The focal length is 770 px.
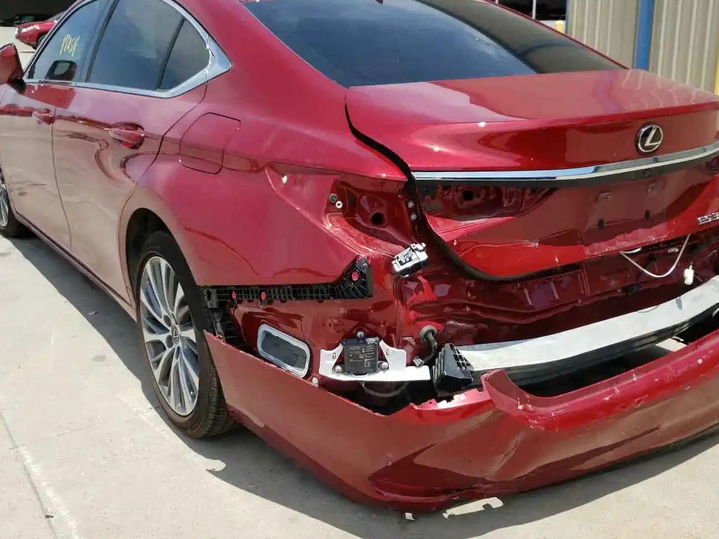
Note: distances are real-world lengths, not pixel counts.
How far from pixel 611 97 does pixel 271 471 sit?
1637 mm

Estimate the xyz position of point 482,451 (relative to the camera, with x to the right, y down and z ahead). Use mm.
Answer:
(317, 470, 1984)

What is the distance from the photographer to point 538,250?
2085mm

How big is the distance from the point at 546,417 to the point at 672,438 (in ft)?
1.94

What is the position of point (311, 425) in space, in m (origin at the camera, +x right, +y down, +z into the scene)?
(-0.13, 0.43, 2.15)

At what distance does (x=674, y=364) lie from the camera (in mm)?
2204

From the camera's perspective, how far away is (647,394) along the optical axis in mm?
2130

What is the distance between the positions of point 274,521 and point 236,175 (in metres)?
1.06

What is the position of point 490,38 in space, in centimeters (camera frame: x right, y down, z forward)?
(50, -87, 285)

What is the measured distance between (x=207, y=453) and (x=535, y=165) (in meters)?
1.56

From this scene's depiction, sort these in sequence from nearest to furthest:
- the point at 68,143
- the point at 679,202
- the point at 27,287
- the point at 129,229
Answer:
1. the point at 679,202
2. the point at 129,229
3. the point at 68,143
4. the point at 27,287

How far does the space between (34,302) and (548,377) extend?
3054mm

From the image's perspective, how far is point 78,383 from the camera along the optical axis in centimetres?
330

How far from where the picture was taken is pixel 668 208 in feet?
7.67

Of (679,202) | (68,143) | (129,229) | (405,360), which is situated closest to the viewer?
(405,360)

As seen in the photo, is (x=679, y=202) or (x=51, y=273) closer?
(x=679, y=202)

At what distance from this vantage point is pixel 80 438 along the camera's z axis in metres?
2.88

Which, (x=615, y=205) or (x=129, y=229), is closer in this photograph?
(x=615, y=205)

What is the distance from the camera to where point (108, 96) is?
319 cm

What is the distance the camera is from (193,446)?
2.81 m

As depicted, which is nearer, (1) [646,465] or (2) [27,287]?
(1) [646,465]

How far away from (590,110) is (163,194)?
1.42 meters

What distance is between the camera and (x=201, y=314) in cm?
248
